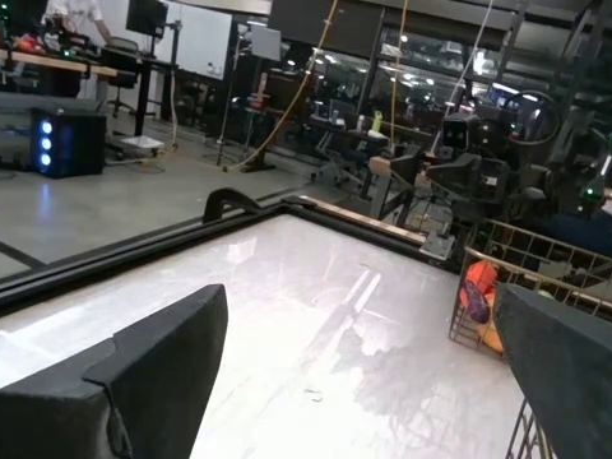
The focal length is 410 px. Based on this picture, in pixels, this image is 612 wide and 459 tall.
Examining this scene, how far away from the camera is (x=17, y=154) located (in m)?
3.018

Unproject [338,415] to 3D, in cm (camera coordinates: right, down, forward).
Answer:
(2.6, 14.9, 32.8)

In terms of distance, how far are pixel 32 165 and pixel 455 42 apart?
3.365 meters

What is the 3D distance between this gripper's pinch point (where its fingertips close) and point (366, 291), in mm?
460

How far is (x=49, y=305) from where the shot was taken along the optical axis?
0.384m

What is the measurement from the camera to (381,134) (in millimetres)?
3682

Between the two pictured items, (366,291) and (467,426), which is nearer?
(467,426)

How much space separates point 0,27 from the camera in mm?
2710

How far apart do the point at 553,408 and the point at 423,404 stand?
309 mm

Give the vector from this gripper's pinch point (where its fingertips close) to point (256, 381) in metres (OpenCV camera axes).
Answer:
(-0.056, 0.108, 0.238)

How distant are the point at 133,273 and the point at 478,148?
18.93 inches

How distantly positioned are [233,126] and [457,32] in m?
2.272

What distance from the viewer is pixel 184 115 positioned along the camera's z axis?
14.754 ft

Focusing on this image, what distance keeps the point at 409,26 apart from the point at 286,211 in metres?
3.226

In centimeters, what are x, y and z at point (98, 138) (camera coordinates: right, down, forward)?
(-157.4, -69.4, 319.9)

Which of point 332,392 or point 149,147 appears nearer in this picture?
point 332,392

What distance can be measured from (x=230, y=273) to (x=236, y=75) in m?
3.976

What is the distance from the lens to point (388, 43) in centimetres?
351.6

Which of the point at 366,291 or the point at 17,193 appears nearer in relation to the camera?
the point at 366,291

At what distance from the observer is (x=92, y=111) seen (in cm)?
317.2

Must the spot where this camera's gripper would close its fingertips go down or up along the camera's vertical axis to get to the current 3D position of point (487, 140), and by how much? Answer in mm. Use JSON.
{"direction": "up", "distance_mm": 145}

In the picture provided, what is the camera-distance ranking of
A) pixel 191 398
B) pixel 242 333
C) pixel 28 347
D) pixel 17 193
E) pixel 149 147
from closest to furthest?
1. pixel 191 398
2. pixel 28 347
3. pixel 242 333
4. pixel 17 193
5. pixel 149 147

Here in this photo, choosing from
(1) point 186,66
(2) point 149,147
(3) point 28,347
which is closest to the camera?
(3) point 28,347

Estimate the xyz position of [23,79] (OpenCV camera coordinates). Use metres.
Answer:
(-2.013, -1.070, 3.013)

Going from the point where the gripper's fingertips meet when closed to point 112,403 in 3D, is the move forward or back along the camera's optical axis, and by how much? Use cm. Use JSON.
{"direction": "back", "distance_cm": 4.8}

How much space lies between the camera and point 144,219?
2.652m

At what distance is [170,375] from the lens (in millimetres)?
77
